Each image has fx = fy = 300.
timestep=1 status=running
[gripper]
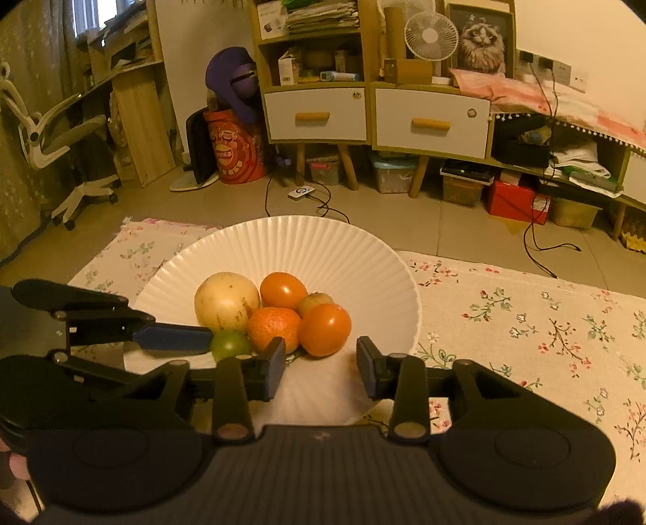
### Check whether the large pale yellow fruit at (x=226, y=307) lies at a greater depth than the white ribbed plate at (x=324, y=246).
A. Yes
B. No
B.

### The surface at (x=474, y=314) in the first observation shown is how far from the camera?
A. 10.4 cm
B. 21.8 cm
B.

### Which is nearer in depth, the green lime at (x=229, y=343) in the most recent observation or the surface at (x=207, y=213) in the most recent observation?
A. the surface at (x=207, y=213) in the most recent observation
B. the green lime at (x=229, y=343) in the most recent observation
B.

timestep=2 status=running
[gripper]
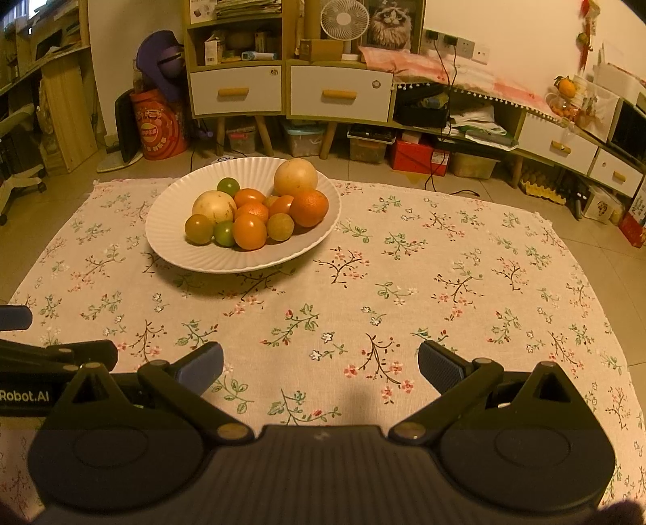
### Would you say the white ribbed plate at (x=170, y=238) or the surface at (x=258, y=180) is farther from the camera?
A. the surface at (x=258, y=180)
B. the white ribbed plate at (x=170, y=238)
A.

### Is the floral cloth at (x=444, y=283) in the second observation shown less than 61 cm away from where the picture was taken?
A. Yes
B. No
A.

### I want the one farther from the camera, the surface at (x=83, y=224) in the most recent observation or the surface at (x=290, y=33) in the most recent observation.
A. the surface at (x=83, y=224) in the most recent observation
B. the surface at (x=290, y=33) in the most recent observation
B.

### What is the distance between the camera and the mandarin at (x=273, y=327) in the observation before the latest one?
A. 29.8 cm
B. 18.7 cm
B.

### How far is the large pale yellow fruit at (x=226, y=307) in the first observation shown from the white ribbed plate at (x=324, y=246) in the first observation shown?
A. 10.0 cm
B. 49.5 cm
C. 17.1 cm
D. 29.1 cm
A.

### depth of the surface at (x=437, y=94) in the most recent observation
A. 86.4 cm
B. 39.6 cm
A.

